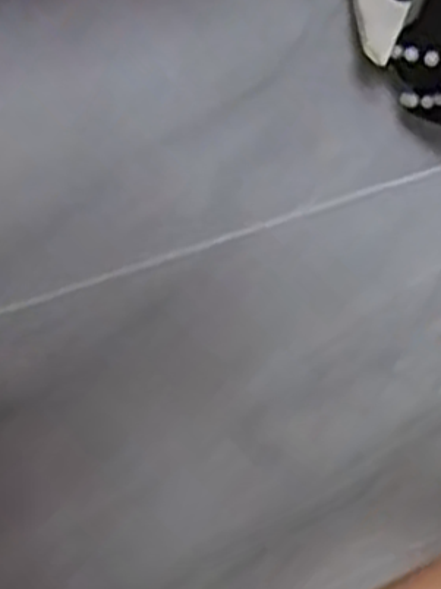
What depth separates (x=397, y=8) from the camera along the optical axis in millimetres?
410

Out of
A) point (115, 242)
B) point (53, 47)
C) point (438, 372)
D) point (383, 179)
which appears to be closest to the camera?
point (53, 47)

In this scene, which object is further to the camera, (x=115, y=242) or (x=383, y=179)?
(x=383, y=179)

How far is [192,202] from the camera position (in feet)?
1.528

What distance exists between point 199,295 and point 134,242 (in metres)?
0.045

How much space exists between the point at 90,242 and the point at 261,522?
0.732ft

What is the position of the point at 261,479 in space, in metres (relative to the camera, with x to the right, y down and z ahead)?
(0.022, 0.101, 0.580)

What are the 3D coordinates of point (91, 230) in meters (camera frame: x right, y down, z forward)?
(-0.052, -0.025, 0.450)

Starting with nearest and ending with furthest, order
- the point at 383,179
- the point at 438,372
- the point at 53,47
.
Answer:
1. the point at 53,47
2. the point at 383,179
3. the point at 438,372

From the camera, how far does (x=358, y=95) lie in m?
0.477

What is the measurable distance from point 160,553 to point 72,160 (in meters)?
0.237

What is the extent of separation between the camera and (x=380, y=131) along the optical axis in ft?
1.612

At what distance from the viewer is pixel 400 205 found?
519mm

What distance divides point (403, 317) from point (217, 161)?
0.158 m

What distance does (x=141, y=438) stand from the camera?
52.4 cm

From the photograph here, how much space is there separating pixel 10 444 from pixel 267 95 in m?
0.194

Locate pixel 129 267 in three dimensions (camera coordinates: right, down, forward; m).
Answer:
(-0.038, -0.011, 0.463)

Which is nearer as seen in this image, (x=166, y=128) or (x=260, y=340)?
(x=166, y=128)

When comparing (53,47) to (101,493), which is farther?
(101,493)

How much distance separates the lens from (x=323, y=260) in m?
0.513

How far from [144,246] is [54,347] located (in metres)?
0.059

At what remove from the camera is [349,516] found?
63.4cm

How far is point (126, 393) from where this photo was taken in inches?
19.87
